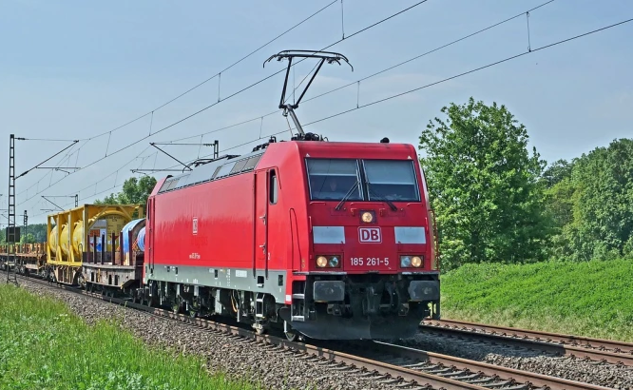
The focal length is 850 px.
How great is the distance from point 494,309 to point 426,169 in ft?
85.3

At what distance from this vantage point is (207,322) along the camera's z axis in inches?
775

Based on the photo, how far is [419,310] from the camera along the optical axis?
586 inches

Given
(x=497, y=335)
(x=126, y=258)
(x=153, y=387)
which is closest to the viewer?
(x=153, y=387)

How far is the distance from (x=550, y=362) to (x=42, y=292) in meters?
25.1

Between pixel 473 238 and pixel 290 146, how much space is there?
3054cm

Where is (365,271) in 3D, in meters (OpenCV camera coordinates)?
(0.82, 1.29, 14.32)

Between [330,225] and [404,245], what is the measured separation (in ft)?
4.52

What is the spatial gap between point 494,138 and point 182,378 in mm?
38184

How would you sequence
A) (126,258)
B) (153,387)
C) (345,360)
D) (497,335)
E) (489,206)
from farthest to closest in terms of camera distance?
1. (489,206)
2. (126,258)
3. (497,335)
4. (345,360)
5. (153,387)

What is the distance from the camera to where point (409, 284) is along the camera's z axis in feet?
47.5

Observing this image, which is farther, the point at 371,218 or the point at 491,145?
the point at 491,145

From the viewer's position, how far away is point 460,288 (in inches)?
1070

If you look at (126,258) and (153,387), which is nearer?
(153,387)

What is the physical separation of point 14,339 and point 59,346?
2260 mm

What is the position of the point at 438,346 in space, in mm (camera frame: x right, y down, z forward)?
(2198, 2730, 15359)

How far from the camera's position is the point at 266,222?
1540 centimetres

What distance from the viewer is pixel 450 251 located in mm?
43351

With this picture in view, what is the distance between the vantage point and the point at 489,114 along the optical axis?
46328 millimetres

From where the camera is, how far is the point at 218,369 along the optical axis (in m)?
12.1

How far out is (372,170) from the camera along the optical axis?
15121 mm

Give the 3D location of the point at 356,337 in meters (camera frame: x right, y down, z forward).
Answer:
(0.68, 2.40, 14.41)

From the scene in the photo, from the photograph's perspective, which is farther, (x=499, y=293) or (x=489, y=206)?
(x=489, y=206)
